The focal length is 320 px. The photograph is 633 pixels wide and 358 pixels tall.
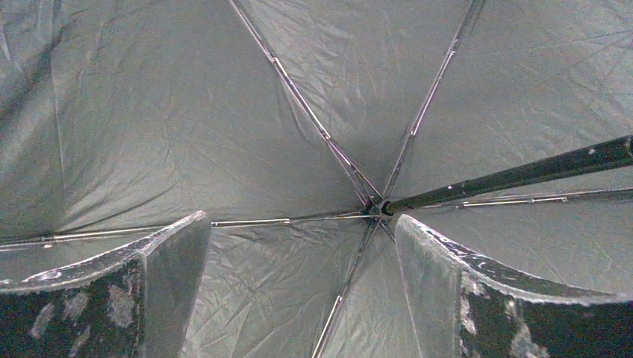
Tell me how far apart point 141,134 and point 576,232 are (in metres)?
0.566

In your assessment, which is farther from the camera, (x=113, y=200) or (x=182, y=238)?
(x=113, y=200)

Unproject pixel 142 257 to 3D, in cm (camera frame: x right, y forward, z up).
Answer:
(-4.9, 9.1, -2.2)

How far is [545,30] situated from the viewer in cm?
43.7

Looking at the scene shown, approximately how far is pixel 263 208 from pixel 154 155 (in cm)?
14.4

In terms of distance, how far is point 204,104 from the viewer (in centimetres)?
38.3

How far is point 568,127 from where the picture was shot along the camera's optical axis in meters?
0.434

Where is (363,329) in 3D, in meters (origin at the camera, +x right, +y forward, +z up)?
(0.055, 0.375, -0.173)

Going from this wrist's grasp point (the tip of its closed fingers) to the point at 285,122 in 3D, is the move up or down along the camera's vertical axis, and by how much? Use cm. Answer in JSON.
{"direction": "up", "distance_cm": 9.1}

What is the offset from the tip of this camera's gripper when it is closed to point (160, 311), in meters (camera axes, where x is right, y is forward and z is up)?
(-0.043, -0.049, -0.024)

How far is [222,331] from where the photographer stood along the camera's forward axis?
36.8cm

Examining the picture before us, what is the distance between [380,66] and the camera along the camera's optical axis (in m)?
0.415

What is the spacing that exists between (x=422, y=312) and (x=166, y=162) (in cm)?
35.3

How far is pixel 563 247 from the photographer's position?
416 mm

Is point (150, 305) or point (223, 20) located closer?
point (150, 305)

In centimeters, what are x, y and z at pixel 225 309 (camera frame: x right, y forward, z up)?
(-10.6, 37.7, -15.1)

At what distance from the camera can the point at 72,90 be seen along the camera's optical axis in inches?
13.82

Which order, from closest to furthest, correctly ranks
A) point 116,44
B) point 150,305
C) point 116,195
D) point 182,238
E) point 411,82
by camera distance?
point 150,305 < point 182,238 < point 116,44 < point 116,195 < point 411,82

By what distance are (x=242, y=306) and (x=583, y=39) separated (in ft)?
1.892

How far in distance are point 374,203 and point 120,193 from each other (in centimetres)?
30.9

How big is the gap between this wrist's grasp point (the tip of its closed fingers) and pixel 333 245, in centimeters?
26.7

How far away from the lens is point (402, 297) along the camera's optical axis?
0.389 metres

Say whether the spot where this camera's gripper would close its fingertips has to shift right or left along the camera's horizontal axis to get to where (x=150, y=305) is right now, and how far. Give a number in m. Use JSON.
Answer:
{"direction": "left", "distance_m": 0.043}

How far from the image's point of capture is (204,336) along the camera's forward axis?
1.199 feet

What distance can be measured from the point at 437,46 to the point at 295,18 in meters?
0.188

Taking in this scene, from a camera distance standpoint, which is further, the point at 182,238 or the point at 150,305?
the point at 182,238

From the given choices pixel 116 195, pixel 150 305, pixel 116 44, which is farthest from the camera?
pixel 116 195
